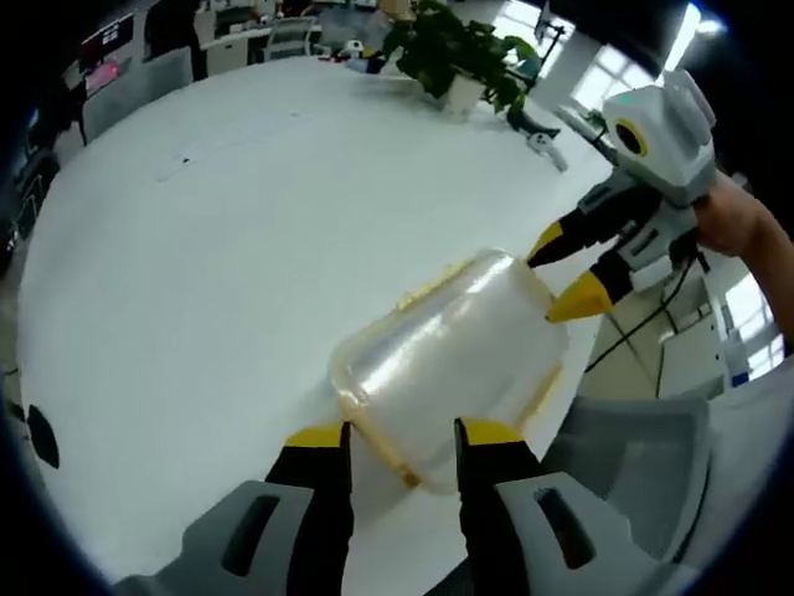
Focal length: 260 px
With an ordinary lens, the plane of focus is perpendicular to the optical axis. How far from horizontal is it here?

31°

